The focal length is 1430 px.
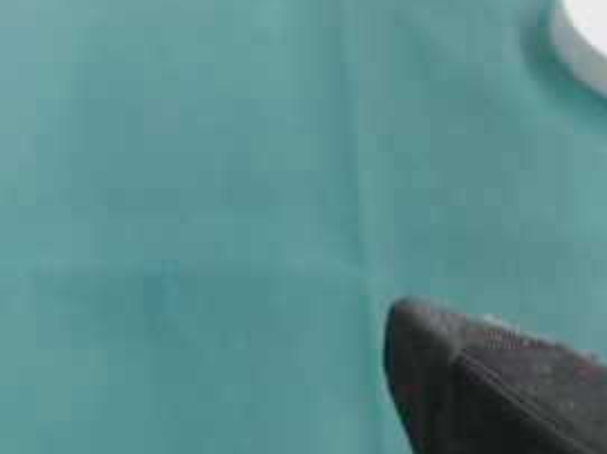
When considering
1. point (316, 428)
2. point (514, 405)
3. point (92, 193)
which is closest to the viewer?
point (514, 405)

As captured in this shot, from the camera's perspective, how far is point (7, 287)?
45.7 cm

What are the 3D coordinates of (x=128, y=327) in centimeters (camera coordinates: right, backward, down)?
(-5.6, -45.5, 3.2)

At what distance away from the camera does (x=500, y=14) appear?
1.836 ft

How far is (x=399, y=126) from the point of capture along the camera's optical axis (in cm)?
52.0

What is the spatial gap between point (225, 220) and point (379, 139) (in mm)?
67

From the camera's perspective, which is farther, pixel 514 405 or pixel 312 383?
pixel 312 383

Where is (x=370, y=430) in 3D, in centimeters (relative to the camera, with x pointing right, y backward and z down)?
(2.1, -44.5, 6.3)

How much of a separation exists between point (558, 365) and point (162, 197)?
0.360 m

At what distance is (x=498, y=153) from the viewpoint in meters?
0.518

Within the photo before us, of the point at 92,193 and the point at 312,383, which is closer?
the point at 312,383

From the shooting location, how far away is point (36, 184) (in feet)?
1.587

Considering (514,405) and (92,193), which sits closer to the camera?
(514,405)

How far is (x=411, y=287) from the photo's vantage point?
478 millimetres

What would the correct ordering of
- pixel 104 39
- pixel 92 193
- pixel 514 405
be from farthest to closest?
1. pixel 104 39
2. pixel 92 193
3. pixel 514 405

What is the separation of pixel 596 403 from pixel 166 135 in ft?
1.280

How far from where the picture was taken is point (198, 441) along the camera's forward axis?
17.08 inches

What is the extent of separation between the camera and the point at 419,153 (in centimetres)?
51.4

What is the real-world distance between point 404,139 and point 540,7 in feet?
0.296

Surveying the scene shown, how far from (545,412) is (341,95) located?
1.338 ft

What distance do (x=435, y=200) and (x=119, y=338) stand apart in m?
0.123

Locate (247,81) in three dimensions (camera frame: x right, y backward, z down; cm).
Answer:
(-2.0, -52.4, -5.3)

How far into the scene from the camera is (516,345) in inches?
5.64
